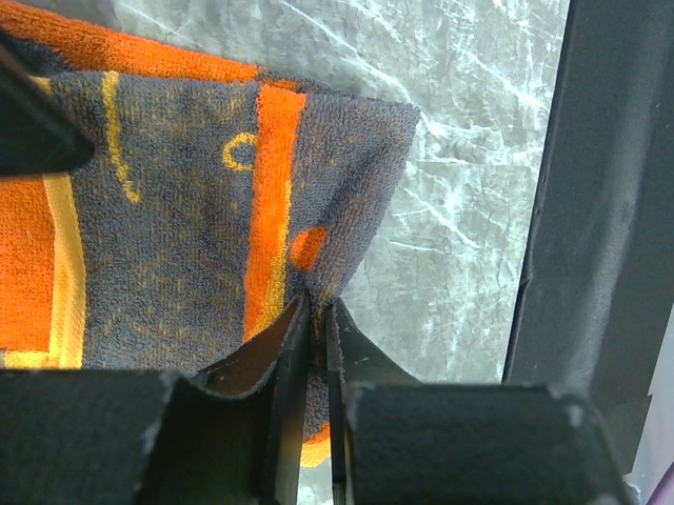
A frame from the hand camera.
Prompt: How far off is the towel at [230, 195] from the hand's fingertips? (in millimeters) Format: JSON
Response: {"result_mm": 49}

